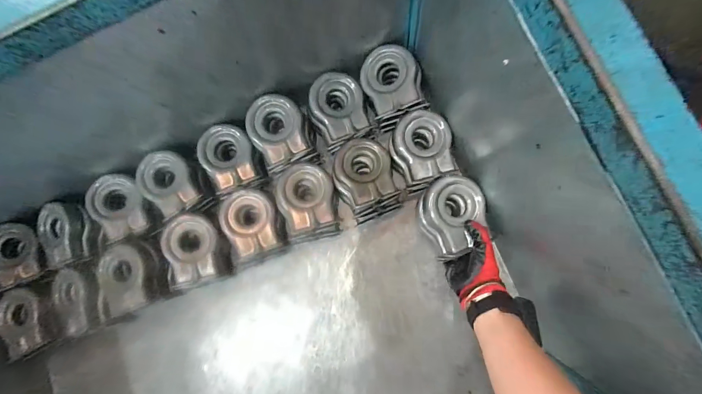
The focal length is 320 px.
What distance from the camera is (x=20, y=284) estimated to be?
59.7 centimetres

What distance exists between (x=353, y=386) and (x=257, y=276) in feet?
0.897

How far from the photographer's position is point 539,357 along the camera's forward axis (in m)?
0.349

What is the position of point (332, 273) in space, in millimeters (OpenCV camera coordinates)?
(-34, 146, 614)

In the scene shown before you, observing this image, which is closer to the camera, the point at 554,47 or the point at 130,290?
the point at 554,47

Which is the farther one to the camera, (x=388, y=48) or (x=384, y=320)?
(x=384, y=320)

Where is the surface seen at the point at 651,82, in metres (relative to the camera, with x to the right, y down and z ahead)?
(0.197, -0.075, 0.212)

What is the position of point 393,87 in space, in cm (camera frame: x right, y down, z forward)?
(7.2, -18.5, 54.9)

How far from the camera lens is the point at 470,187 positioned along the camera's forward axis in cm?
51.6

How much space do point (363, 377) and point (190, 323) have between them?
0.353 meters

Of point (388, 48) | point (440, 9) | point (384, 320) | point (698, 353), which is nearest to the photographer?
point (698, 353)

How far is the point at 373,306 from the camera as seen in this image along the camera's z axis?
23.93 inches

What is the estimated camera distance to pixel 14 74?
0.324m

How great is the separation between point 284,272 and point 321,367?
0.618ft

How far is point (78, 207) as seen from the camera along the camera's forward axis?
61.5 centimetres

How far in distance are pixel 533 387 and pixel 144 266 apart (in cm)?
60.6

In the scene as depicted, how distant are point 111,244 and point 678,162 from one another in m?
0.762

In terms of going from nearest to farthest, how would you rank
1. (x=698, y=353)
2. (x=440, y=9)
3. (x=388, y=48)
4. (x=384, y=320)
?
(x=698, y=353) < (x=440, y=9) < (x=388, y=48) < (x=384, y=320)

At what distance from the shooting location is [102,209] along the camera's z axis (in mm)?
605

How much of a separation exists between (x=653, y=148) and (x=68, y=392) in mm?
958

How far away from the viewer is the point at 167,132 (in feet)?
1.918

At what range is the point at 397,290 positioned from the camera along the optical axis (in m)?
0.612

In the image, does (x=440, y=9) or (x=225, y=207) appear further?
(x=225, y=207)
